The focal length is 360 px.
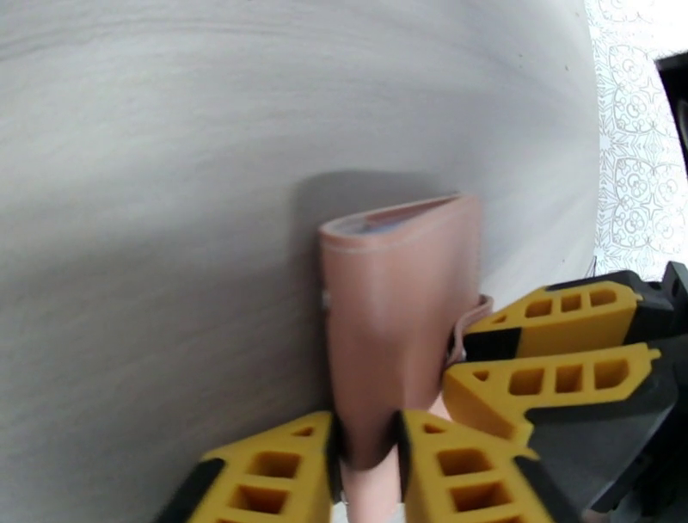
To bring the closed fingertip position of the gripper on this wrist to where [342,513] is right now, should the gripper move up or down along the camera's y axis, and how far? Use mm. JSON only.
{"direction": "down", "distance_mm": 50}

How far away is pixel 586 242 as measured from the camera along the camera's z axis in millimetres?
463

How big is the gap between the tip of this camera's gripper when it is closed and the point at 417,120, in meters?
0.091

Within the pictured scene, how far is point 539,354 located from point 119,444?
0.121m

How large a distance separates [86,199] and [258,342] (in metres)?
0.047

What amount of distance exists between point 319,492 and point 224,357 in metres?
0.034

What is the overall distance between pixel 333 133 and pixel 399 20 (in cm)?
4.6

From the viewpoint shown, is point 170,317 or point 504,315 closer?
point 170,317

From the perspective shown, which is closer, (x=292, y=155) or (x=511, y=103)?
(x=292, y=155)

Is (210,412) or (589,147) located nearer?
(210,412)

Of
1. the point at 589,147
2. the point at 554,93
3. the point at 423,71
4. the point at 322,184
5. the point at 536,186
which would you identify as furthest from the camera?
the point at 589,147

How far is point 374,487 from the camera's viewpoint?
9.2cm

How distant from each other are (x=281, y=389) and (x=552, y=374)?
68 millimetres

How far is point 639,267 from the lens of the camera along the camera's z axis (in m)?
0.536

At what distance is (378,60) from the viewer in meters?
0.087

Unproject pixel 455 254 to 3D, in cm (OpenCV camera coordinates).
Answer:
(3.0, 0.0, 10.5)

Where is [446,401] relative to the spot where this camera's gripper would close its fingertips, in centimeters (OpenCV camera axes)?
(2.6, -0.4, 1.1)

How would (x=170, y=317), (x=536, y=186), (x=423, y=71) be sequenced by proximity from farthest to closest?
1. (x=536, y=186)
2. (x=423, y=71)
3. (x=170, y=317)

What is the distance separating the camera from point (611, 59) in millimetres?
454

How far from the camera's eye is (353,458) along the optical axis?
3.47 inches

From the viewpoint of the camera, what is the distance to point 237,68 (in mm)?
60

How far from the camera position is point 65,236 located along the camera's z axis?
0.140 feet

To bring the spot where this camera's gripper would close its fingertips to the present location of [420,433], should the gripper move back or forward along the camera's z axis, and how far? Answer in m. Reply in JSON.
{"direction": "back", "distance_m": 0.017}

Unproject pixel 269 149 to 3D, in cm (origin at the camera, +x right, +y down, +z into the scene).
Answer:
(-1.7, -2.1, 6.9)

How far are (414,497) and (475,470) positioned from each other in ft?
0.052

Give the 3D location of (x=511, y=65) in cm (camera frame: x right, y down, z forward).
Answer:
(8.1, -9.8, 15.5)

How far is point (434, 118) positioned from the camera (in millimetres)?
110
